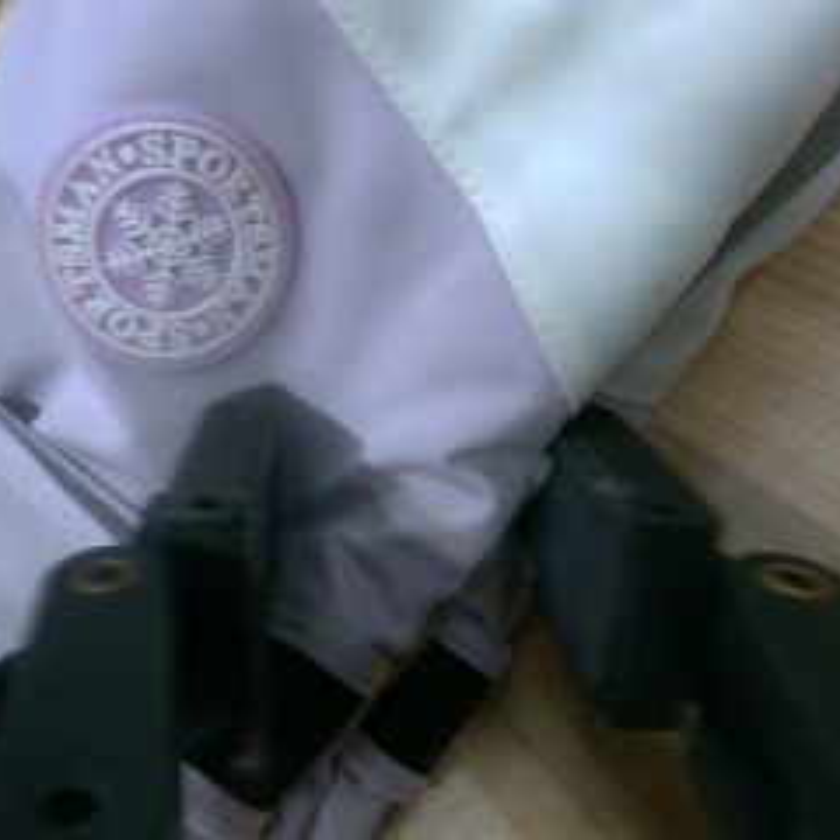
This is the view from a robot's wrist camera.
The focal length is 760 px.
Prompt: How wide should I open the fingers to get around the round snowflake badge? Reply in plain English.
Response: The round snowflake badge: about 3.0 centimeters.

